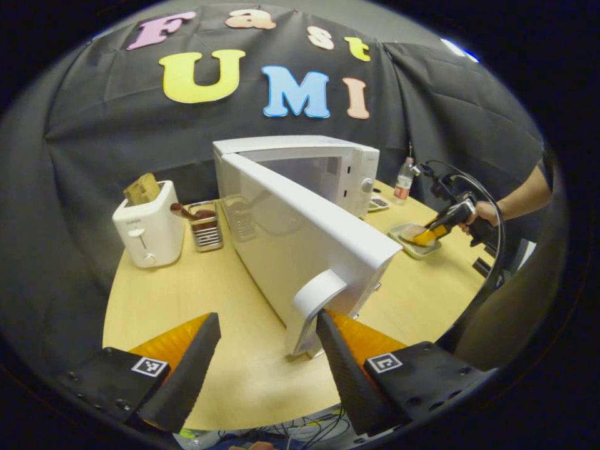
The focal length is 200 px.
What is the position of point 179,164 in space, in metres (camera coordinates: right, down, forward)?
(-0.429, -0.257, 0.599)

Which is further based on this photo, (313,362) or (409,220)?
(409,220)

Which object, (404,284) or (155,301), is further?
(404,284)

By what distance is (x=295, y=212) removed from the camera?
184mm

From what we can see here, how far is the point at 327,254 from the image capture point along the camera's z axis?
160 millimetres

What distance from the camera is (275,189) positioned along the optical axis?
211mm

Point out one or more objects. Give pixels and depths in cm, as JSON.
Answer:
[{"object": "metal utensil holder", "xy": [205, 227], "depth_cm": 44.1}, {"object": "plate", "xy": [414, 247], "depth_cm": 54.4}, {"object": "white toaster", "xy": [148, 227], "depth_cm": 33.0}, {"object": "white microwave", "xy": [304, 165], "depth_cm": 61.7}, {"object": "rounded handle", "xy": [318, 296], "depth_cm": 14.1}]

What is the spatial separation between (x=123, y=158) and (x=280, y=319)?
0.742 m

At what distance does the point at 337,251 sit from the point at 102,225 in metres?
0.837

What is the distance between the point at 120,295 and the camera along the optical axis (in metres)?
0.289

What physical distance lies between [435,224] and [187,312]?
2.165ft

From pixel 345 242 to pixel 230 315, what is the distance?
29.9 cm

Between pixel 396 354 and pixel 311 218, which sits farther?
pixel 311 218

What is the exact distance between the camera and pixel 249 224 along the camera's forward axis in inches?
12.57

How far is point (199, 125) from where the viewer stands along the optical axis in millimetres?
579

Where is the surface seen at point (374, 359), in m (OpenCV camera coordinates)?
(0.040, 0.072, 0.071)

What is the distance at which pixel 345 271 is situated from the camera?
147mm

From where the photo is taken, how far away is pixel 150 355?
0.191ft
